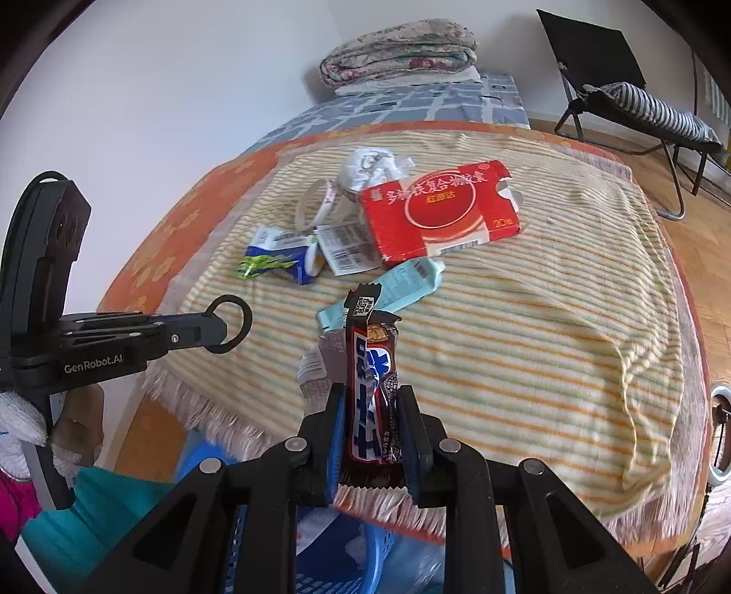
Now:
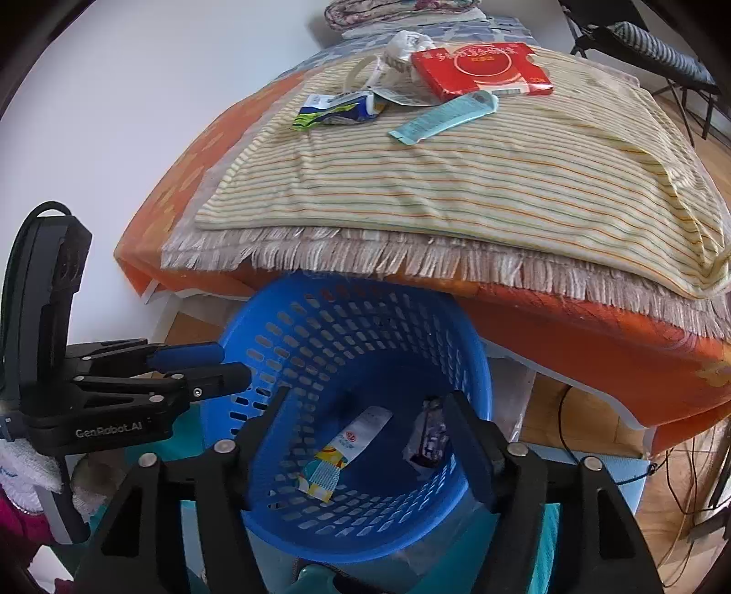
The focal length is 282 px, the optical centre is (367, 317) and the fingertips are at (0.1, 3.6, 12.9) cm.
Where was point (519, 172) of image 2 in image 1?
[431, 397]
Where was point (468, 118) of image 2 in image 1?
[402, 304]
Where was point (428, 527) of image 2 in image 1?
out of view
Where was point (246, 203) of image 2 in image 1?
[196, 356]
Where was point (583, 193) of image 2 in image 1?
[496, 423]
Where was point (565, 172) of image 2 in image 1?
[486, 395]
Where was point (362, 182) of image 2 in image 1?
[284, 382]
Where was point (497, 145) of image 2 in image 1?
[419, 354]
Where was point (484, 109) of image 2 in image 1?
[422, 289]
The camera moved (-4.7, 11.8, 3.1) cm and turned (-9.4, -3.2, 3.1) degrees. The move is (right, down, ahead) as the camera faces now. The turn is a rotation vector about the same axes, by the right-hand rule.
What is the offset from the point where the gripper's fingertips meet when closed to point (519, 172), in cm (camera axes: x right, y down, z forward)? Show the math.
Match in image 1: (431, 397)
Lens distortion: too large to triangulate
Depth by eye ≈ 15.0 cm
Right of the camera ≈ 10.1 cm
Down from the camera ≈ -9.7 cm
Offset = (right, down, depth) − fingertips = (10.1, -9.7, 15.0) − (0.1, 3.6, 12.9) = (10.0, -13.3, 2.1) cm
If I closed now, would that point be between the fingertips? no
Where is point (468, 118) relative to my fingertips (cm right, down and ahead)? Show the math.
Match in image 1: (402, 304)
Lens distortion: too large to triangulate
Depth by eye ≈ 17.6 cm
Right of the camera ≈ 8.3 cm
Down from the camera ≈ -16.3 cm
Offset = (right, down, depth) − fingertips = (8.3, -16.3, 17.6) − (0.1, 3.6, 12.9) = (8.2, -19.9, 4.7) cm
If I closed now, would that point be between the fingertips? no
